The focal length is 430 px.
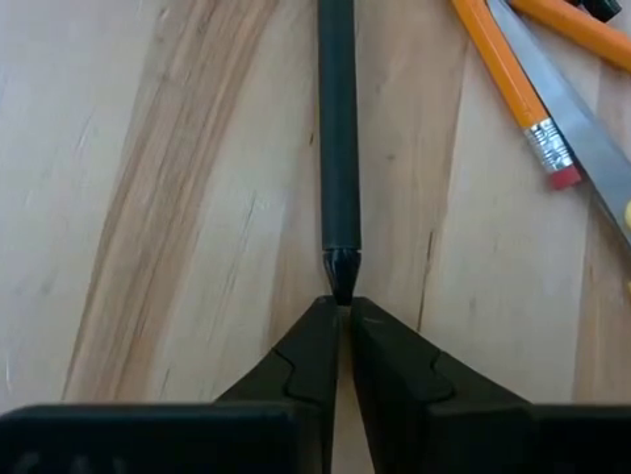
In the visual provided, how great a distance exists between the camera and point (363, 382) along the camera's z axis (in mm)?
88

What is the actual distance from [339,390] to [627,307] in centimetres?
9.1

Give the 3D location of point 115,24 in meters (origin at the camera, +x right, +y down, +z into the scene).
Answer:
(-0.057, -0.061, 0.120)

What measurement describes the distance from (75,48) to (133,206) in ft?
0.157

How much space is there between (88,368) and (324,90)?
0.312 ft

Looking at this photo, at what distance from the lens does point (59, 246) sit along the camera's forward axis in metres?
0.108

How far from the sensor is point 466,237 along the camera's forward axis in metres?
0.127

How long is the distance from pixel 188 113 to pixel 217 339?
6.3 centimetres

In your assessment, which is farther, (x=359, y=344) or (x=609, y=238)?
(x=609, y=238)

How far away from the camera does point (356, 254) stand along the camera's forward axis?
110 millimetres

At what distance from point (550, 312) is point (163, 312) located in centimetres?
11.0

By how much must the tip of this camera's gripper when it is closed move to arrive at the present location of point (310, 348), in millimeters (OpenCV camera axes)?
(-8, -1, -35)

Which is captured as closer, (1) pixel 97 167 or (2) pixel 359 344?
(2) pixel 359 344

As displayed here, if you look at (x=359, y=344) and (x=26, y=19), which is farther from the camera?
(x=26, y=19)

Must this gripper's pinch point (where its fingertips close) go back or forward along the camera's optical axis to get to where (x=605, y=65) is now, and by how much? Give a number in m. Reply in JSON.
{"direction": "forward", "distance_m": 0.028}

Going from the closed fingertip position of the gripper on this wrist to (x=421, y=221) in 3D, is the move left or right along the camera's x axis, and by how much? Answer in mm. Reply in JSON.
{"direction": "right", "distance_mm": 23}

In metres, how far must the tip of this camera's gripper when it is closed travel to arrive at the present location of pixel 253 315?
0.025

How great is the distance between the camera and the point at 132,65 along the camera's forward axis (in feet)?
0.390

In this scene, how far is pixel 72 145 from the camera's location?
0.368ft

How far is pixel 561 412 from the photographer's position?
0.035 m

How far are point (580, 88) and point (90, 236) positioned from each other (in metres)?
0.151

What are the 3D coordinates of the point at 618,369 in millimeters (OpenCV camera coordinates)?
(89, 39, 125)

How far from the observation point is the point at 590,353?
0.412 feet

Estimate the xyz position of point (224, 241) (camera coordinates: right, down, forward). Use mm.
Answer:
(-25, 1, 117)

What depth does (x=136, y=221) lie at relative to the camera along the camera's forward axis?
4.44 inches
